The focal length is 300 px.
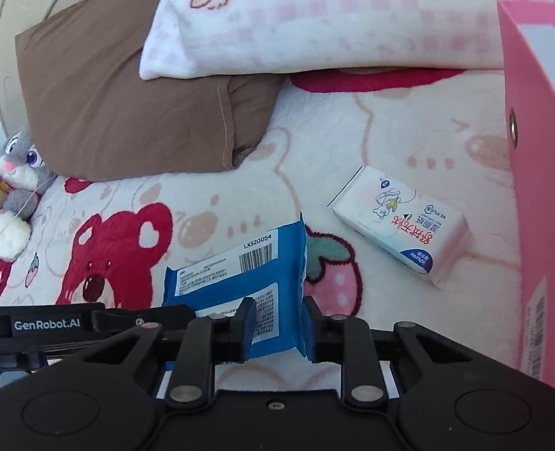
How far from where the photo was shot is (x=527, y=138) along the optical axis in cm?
11.2

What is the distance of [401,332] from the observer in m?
0.085

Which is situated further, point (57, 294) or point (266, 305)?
point (57, 294)

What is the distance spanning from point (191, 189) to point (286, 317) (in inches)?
8.92

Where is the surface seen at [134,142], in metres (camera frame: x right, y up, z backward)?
(-0.184, 0.109, -0.357)

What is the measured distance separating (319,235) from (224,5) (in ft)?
0.709

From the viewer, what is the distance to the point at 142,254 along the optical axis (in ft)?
1.000

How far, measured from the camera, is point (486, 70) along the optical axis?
0.209m

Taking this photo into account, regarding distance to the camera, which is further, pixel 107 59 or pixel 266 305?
pixel 107 59

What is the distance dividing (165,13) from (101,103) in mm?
171

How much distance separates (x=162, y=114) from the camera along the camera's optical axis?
1.050 feet

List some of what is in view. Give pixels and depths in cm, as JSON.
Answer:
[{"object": "toy bunny", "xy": [19, 160], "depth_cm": 55.9}]

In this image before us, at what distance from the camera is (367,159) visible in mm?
226

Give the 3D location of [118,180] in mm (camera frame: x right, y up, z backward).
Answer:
(-250, 73, -434)

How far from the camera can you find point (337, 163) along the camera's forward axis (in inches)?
9.41

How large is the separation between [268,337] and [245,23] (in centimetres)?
24.6

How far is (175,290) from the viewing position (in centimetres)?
20.5

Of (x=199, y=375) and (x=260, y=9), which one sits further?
(x=260, y=9)
